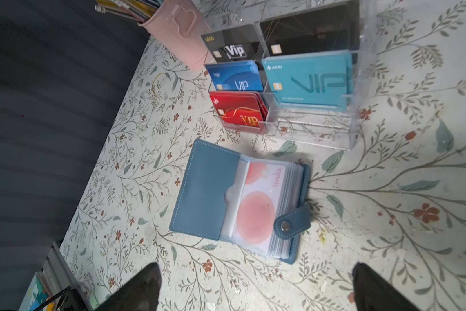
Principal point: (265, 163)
Describe the blue credit card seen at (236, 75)'s position with the gripper's fingertips as the reference point: three values x, y, z in cm, camera axes x right, y up, z backward.
Answer:
(-2.6, 15.3, -15.1)
